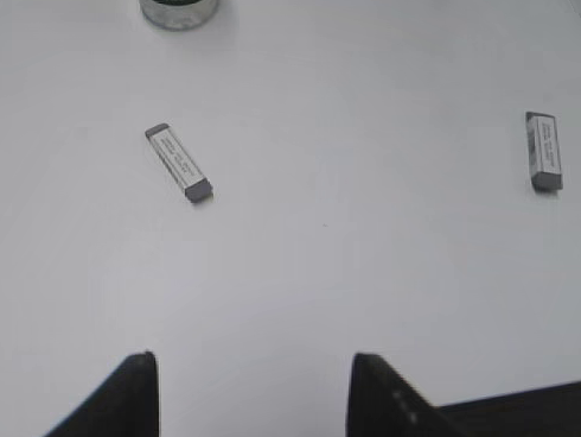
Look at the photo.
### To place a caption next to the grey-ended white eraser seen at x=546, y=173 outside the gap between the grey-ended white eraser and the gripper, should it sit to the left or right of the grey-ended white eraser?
Right

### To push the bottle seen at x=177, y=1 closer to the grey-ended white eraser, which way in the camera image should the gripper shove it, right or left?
Right

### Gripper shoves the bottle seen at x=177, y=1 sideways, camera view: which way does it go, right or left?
Left

